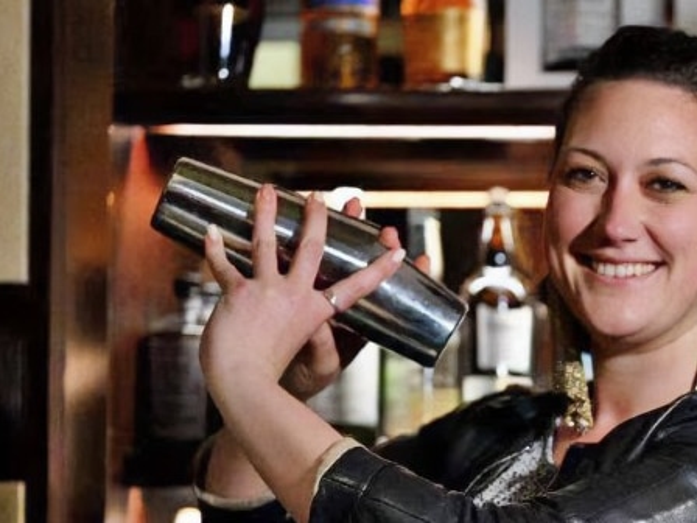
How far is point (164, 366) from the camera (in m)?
1.845
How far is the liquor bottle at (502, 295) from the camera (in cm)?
189.7
